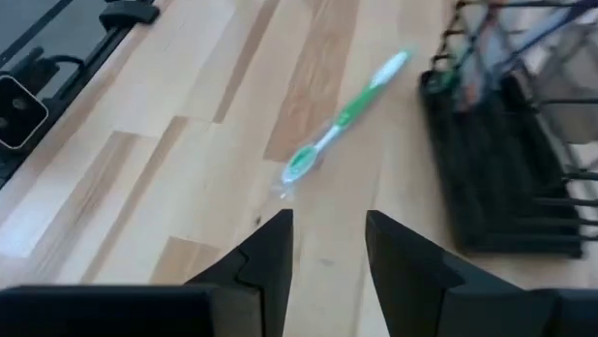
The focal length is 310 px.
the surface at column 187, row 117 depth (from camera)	27 cm
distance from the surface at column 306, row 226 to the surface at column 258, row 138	8 cm
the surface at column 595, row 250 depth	20 cm
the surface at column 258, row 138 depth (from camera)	26 cm
